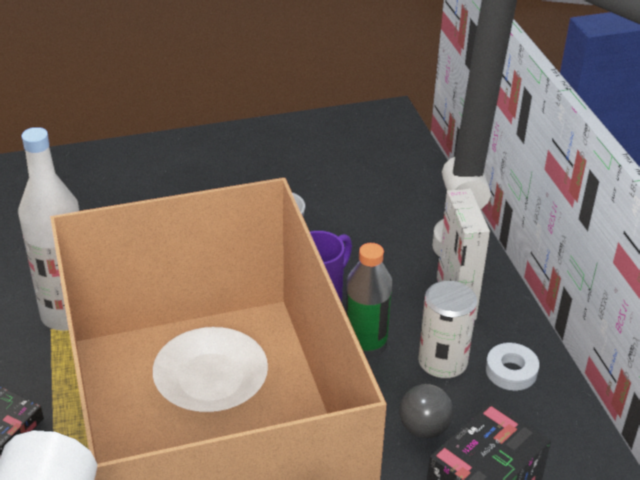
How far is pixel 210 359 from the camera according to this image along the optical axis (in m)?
1.442

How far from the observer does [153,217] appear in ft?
4.505

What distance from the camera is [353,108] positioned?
1.925 meters

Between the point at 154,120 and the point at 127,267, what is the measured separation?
183.5cm

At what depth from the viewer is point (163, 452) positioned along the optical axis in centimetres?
105.6

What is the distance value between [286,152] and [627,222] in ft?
2.106

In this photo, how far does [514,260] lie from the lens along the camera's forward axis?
175.6cm

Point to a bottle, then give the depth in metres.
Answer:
(39, 226), 1.369 metres

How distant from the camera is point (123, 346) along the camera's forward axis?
1.463 m

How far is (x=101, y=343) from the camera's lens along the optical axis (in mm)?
1467

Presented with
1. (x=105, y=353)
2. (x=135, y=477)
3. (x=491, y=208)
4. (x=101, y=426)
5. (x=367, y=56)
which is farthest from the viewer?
(x=367, y=56)

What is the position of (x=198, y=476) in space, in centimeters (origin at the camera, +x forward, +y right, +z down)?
(109.4, -12.3, 24.0)

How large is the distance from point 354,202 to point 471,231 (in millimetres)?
342

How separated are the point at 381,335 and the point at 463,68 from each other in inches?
23.48

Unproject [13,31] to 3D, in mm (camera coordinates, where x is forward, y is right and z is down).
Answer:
(3576, -1016, -691)

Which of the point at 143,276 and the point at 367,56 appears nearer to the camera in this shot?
the point at 143,276

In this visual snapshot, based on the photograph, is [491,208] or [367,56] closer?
[491,208]

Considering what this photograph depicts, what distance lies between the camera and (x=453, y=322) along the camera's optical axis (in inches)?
53.60
